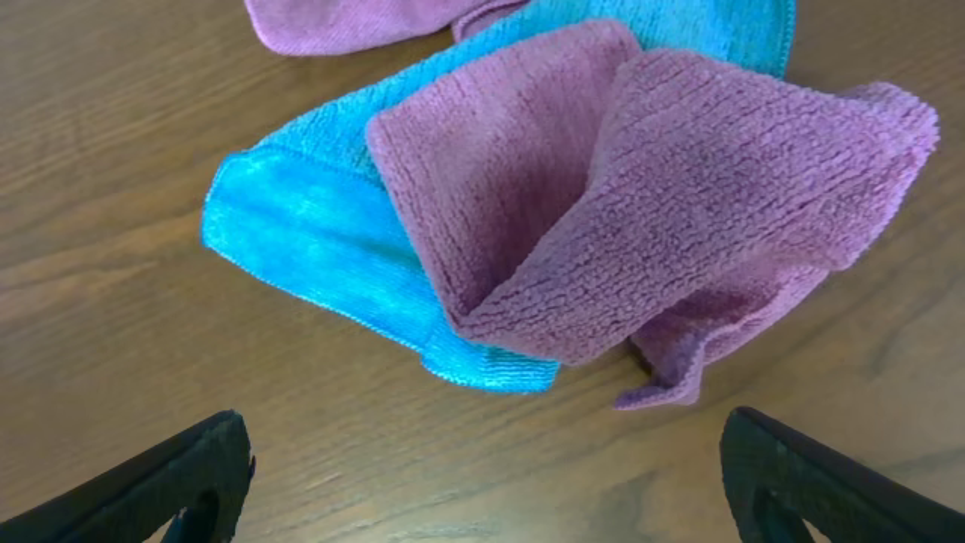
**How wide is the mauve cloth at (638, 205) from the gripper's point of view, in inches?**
Looks like 4.5 inches.

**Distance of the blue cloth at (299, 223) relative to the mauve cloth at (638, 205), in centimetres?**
Estimated: 16.6 centimetres.

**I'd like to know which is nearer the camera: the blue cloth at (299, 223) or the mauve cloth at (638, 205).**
The mauve cloth, it seems.

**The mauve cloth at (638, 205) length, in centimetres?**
My estimate is 16.3 centimetres.

